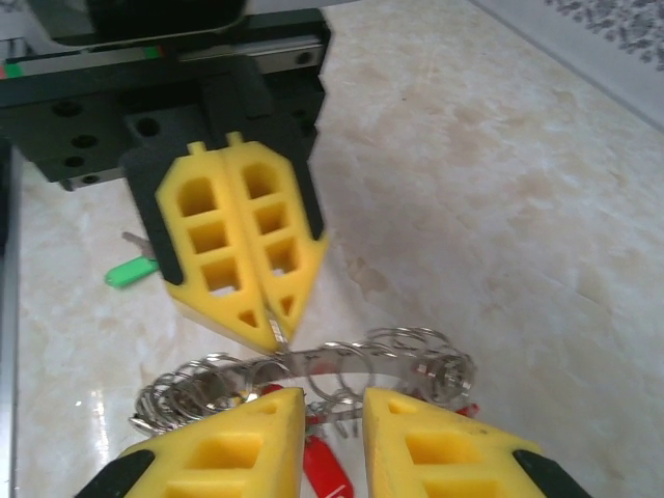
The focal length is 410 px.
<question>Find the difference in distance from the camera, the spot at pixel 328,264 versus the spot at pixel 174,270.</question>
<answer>25.4 cm</answer>
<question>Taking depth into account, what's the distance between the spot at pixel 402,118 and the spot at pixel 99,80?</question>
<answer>43.2 cm</answer>
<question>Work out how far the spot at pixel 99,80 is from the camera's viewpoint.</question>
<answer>10.7 cm</answer>
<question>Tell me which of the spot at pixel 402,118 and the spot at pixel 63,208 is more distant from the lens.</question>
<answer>The spot at pixel 402,118</answer>
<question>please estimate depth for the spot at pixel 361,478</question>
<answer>26.3 cm</answer>
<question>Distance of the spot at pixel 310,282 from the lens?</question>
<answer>12.6 cm</answer>
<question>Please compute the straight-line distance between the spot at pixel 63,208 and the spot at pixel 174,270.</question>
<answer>36.5 cm</answer>
